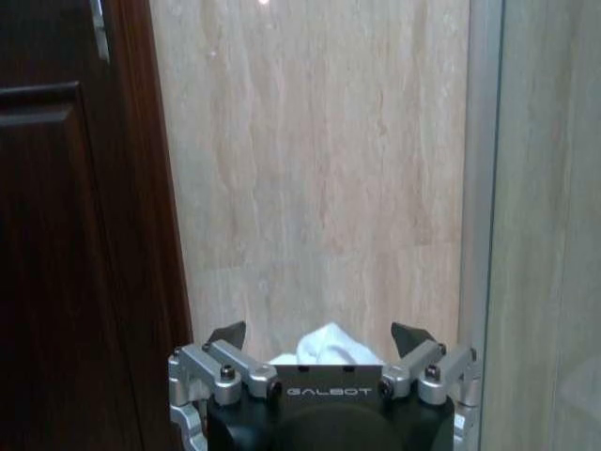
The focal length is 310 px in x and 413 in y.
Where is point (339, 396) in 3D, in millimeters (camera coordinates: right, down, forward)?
(14, 49, 120)

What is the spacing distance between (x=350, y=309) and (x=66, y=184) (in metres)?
0.574

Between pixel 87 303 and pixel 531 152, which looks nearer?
pixel 531 152

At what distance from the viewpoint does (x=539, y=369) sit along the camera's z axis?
1.666 feet

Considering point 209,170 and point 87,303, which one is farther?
point 87,303

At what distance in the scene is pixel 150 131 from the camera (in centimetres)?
47.0

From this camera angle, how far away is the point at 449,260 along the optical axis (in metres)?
0.550

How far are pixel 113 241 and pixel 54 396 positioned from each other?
0.329 m

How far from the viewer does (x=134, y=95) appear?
465mm

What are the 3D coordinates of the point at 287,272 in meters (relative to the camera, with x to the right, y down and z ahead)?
(-0.029, 0.053, 0.539)

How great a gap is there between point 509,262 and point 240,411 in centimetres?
56.6

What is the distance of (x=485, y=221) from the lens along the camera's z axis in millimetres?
528

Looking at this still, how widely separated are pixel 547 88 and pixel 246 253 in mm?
506

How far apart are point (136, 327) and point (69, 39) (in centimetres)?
43.1

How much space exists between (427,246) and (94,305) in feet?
2.224

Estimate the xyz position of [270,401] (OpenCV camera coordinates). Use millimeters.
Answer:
(-13, 50, 119)

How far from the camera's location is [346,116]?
49.7 centimetres

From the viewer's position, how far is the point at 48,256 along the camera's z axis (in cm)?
60.8

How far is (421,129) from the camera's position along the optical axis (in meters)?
0.506

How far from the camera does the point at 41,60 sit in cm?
54.2

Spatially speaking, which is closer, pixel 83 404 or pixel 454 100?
pixel 454 100
